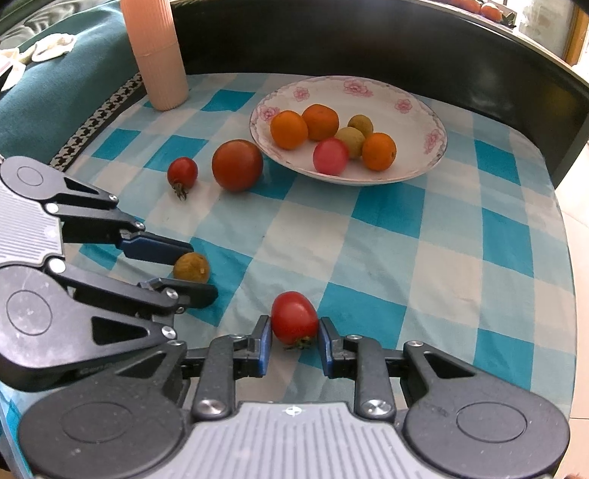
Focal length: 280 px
> Any idea how far the spot at [354, 32] is from the tomato at [293, 321]?
1) 327 mm 2) 519 mm
1
> From where the camera stands, is the tomato at [293, 321] or the spot at [127, 336] closer?
1) the spot at [127, 336] 2) the tomato at [293, 321]
1
> Camera distance of the spot at [456, 53]?
1) 234 mm 2) 141 mm
1
